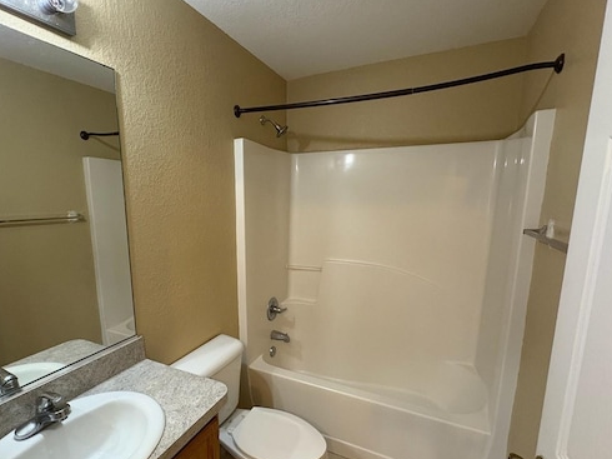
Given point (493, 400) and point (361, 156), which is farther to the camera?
point (361, 156)

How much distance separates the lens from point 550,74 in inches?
56.2

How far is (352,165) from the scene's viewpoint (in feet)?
7.29

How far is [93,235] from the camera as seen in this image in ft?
3.41

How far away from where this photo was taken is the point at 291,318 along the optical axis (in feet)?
7.54

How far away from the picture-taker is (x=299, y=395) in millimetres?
1735

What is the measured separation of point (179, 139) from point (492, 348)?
1953 mm

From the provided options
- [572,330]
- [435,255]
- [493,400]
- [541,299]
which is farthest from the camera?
[435,255]

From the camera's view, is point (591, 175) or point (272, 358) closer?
point (591, 175)

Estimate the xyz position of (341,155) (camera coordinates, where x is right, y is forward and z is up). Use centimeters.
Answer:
(22, 224, 49)

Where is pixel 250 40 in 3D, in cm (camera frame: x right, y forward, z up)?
(-31, 172, 99)

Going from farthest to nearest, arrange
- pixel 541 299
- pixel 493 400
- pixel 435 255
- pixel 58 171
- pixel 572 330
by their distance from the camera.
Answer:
1. pixel 435 255
2. pixel 493 400
3. pixel 541 299
4. pixel 58 171
5. pixel 572 330

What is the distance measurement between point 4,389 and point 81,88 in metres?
0.96

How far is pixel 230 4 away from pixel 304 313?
1.88 meters

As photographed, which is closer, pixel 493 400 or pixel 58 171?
pixel 58 171

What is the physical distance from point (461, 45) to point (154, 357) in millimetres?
2283

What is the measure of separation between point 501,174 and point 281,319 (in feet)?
5.35

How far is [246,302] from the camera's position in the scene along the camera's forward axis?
1.79 m

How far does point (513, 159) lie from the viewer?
1.77 metres

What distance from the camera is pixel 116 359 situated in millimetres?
1058

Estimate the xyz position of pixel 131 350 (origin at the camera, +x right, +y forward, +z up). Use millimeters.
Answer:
(-695, 1117, -483)

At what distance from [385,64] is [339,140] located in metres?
0.51

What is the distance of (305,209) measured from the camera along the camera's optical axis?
92.2 inches
